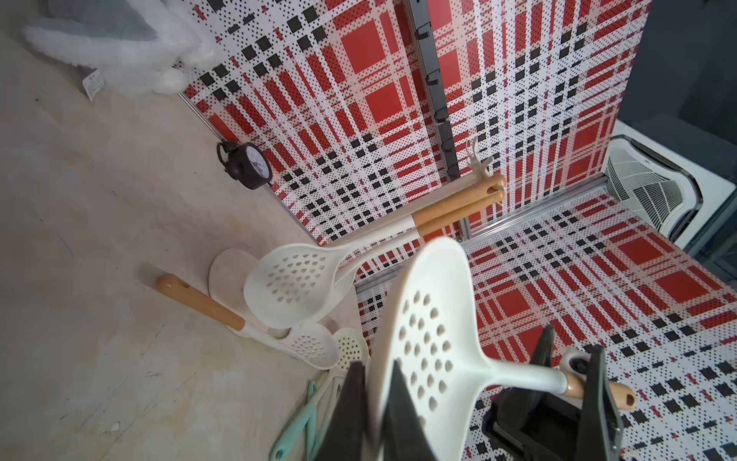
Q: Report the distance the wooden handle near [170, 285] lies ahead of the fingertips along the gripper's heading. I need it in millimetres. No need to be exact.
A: 157 mm
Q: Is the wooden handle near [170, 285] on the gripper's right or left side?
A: left
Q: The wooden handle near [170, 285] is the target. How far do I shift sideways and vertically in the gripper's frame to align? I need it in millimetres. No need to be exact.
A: left by 215 mm; down by 88 mm
